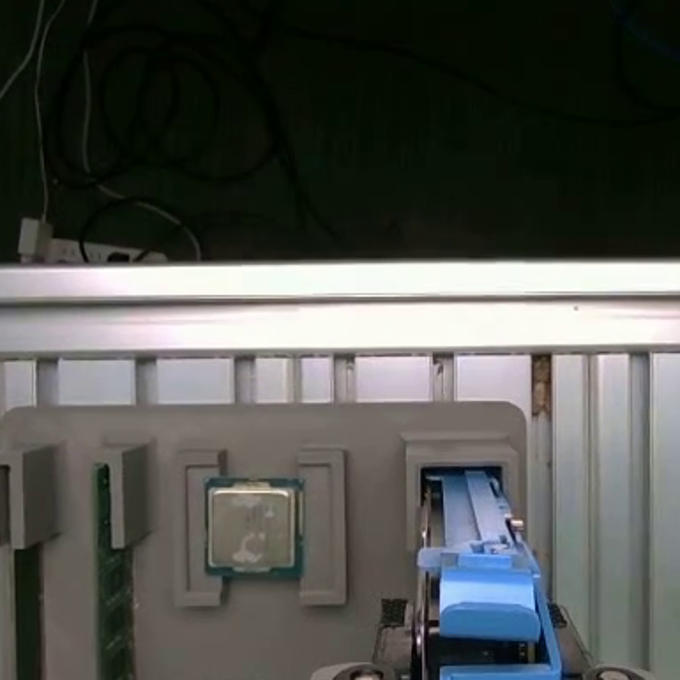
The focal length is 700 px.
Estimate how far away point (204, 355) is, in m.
0.282
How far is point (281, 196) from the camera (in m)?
1.117
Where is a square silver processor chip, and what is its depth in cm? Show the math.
Position in the image: (253, 514)
Edges: (253, 481), (253, 573)
Span in the image = 573 - 481 = 92 px
True span ≈ 3.5 cm
Depth = focal length · true span / span in the image = 700 · 3.5 / 92 = 26.6 cm
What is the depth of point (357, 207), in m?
1.119
